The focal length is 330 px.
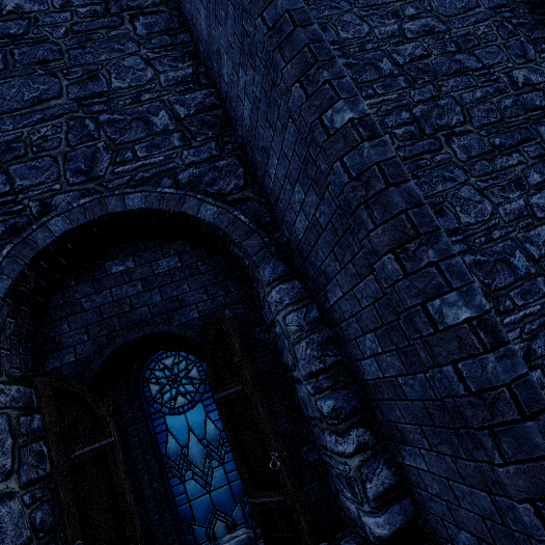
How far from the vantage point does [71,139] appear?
4.08 meters

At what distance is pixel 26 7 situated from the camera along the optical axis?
4.78 m

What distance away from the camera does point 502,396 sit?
1839 mm

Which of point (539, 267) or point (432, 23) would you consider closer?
point (539, 267)

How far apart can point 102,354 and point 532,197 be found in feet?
19.6

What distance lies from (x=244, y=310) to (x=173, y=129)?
2.55 meters

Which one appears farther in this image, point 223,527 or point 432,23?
point 432,23

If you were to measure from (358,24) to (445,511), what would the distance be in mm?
6601

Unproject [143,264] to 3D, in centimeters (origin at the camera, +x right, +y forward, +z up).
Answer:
(-172, 433, 10)

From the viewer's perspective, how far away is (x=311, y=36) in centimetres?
263

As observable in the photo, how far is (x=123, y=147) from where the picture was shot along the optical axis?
163 inches

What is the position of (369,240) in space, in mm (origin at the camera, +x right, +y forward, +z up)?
(650, 2323, 213)

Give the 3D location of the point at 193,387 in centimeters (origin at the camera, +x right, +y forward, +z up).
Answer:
(-148, 601, -216)

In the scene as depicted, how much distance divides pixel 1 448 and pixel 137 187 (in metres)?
2.96

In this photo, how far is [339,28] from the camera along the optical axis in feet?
18.2

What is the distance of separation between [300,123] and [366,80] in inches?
128

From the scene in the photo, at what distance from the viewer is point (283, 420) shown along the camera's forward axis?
3.89m

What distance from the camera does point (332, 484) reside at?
3677 millimetres

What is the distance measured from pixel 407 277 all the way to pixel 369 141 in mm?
953

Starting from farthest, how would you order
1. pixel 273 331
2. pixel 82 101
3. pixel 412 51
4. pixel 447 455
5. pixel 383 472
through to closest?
pixel 412 51 → pixel 82 101 → pixel 273 331 → pixel 383 472 → pixel 447 455

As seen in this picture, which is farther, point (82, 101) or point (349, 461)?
point (82, 101)

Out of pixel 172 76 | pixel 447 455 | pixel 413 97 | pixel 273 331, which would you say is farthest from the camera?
pixel 413 97

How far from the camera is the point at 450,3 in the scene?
619cm
